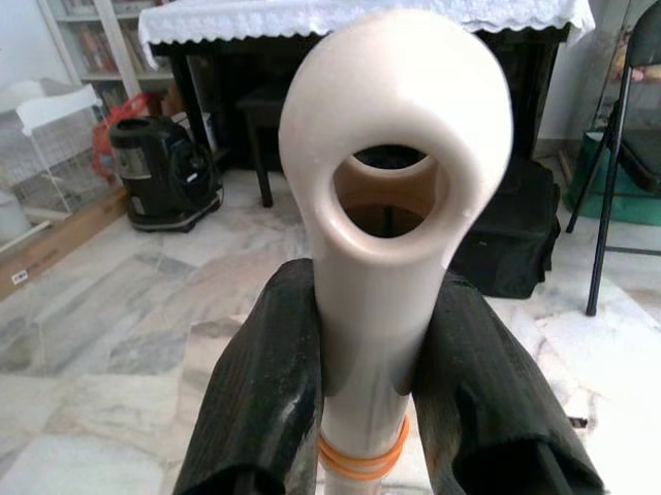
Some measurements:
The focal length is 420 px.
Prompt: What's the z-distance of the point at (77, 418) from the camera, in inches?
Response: About 36.9 inches

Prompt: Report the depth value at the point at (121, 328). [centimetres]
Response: About 113.4 centimetres

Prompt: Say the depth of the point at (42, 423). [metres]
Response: About 0.937 metres

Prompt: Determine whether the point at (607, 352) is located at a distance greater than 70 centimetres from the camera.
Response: Yep

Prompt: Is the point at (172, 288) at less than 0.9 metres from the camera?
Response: Nope

